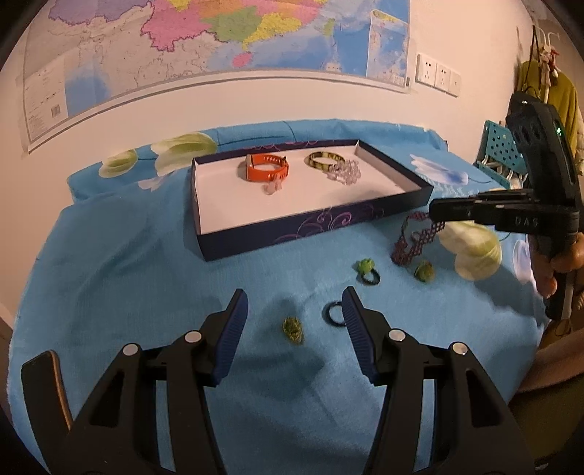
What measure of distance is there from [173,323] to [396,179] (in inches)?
13.68

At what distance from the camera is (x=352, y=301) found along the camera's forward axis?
0.10 metres

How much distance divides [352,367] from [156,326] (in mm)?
144

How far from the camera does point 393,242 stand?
0.722 ft

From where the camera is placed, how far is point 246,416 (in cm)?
9.9

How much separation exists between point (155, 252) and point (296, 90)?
15.15 inches

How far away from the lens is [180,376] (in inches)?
2.12

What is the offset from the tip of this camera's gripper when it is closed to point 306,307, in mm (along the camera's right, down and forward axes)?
(10, 19, 31)

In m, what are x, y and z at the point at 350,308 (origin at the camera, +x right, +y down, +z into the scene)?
(0.028, 0.036, 0.103)

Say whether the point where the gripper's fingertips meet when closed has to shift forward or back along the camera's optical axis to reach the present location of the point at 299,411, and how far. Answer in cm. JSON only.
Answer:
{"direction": "back", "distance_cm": 2.7}

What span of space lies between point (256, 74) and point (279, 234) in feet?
1.07

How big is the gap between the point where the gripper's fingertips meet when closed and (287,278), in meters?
0.05

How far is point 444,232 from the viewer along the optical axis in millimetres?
237

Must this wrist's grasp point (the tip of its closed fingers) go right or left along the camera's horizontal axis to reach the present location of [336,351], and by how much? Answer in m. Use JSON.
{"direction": "right", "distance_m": 0.029}

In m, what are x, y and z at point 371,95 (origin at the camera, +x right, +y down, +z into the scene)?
(0.185, -0.331, 0.436)

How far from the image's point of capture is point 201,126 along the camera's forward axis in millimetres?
357

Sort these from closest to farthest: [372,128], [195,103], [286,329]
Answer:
1. [286,329]
2. [195,103]
3. [372,128]

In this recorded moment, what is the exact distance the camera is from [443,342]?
134 mm

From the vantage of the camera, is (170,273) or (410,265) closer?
(170,273)

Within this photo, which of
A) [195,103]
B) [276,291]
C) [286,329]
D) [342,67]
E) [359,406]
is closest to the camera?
[359,406]

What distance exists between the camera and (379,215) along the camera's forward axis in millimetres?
246

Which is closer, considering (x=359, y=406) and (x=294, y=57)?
(x=359, y=406)

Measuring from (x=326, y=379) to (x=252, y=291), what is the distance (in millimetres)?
87

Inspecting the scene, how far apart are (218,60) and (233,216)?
0.975ft

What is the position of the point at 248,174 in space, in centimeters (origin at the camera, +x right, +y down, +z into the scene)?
(-6.0, -8.2, 28.8)

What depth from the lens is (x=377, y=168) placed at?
356 millimetres

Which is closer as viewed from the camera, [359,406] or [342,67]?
[359,406]
